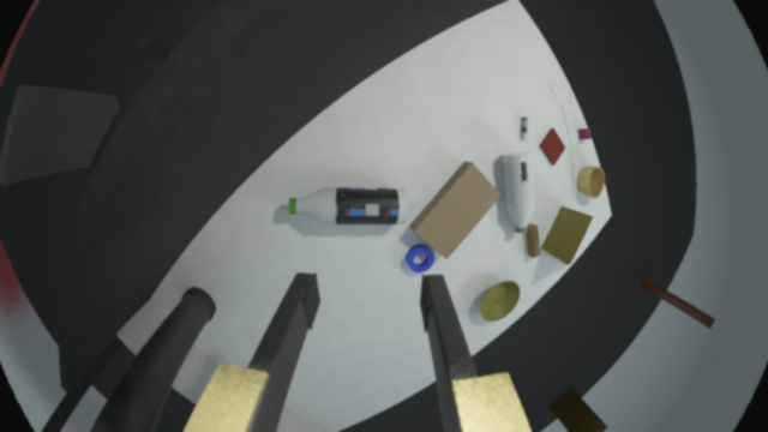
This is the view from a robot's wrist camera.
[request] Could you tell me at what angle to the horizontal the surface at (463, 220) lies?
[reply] 0°
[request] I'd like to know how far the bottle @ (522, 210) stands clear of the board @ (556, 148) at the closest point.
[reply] 69mm
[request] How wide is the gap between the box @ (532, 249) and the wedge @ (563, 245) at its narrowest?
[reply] 25mm
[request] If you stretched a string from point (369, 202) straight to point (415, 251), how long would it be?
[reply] 153mm
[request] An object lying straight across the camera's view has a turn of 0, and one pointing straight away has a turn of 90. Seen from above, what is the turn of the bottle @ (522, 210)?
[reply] 79°
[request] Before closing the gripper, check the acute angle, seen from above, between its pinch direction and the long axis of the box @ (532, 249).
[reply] 71°
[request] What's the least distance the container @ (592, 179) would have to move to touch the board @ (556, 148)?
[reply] 95mm
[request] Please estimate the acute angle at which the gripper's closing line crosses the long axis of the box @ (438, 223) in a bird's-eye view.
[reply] 49°
